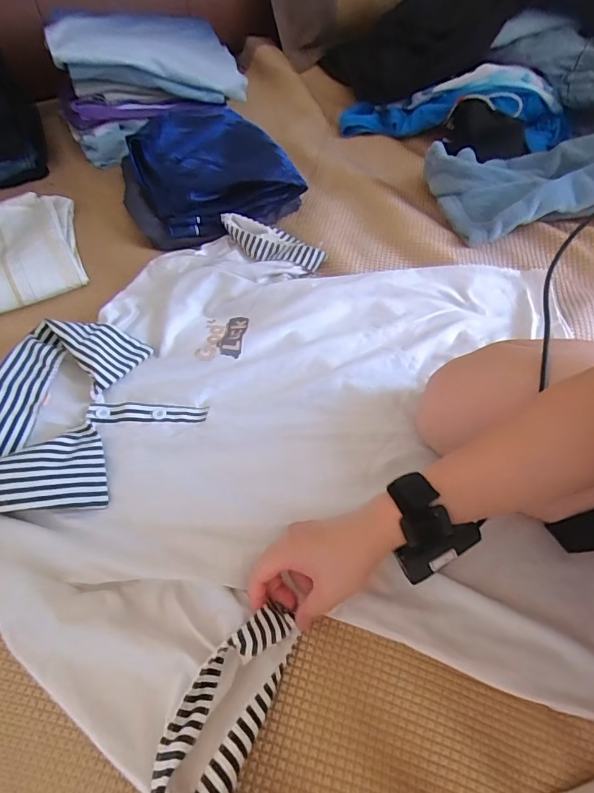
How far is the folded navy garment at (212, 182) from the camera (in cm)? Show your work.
Endpoints: (123, 181), (305, 181)
True size ~ 28.7 cm
Size in the image = 305 - 123 = 182 px
Focal length ~ 450 px
Depth = focal length * true size / size in the image = 450 * 28.7 / 182 = 71.0 cm
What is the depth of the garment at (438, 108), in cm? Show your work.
Endpoints: (340, 113), (569, 132)
True size ~ 40.4 cm
Size in the image = sqrt((569 - 340)**2 + (132 - 113)**2) = 230 px
Depth = focal length * true size / size in the image = 450 * 40.4 / 230 = 79.0 cm
